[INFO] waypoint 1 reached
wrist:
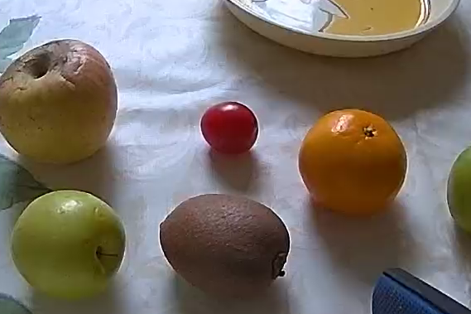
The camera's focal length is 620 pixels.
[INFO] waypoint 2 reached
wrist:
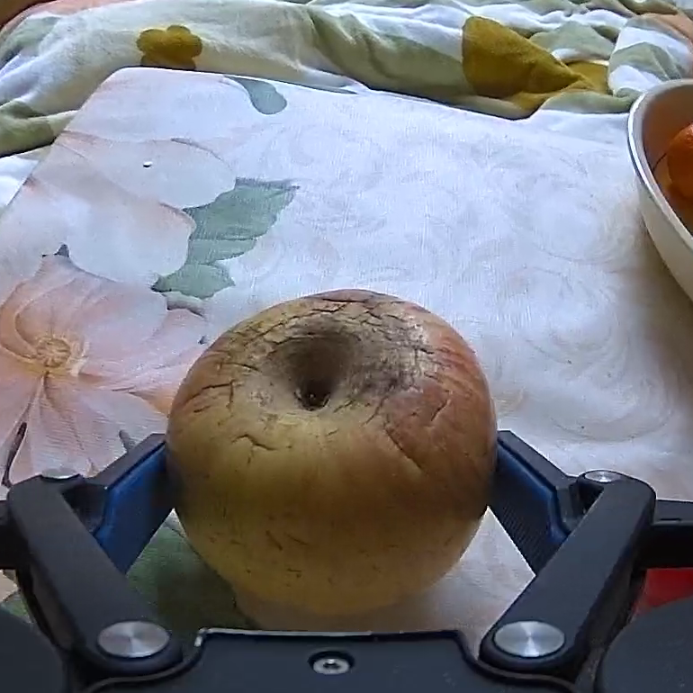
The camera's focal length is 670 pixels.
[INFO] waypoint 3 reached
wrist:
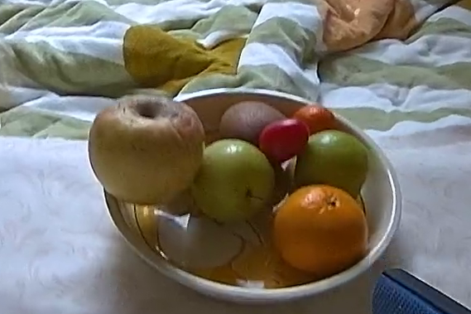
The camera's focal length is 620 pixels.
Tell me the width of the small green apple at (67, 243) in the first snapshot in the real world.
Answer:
5.3cm or so.
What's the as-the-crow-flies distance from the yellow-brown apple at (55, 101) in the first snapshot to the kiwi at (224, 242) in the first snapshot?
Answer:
11.4cm
